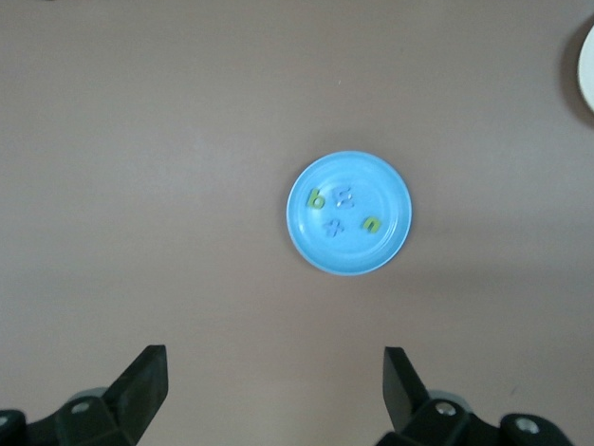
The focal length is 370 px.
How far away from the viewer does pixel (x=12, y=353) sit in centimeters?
68.8 cm
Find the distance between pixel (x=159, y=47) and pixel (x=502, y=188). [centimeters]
61.6 cm
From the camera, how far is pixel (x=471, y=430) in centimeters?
9.8 cm
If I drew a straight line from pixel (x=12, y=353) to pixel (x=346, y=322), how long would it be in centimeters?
63.1 cm
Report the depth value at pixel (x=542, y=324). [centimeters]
60.9 cm
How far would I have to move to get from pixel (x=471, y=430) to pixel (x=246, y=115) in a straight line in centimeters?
58.8 cm
